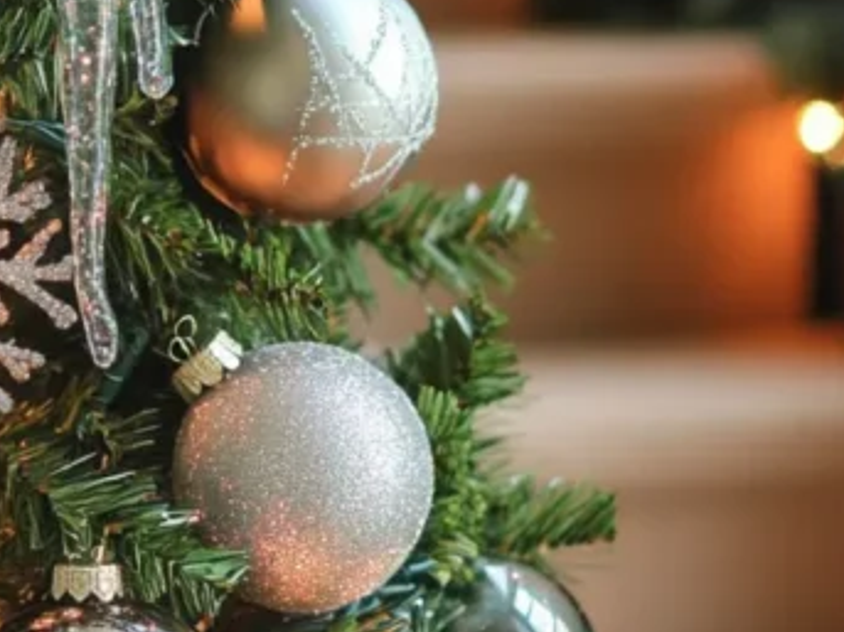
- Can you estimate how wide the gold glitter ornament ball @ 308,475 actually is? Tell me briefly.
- Maybe 7 cm.
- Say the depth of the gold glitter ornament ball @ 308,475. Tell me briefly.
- About 108 cm.
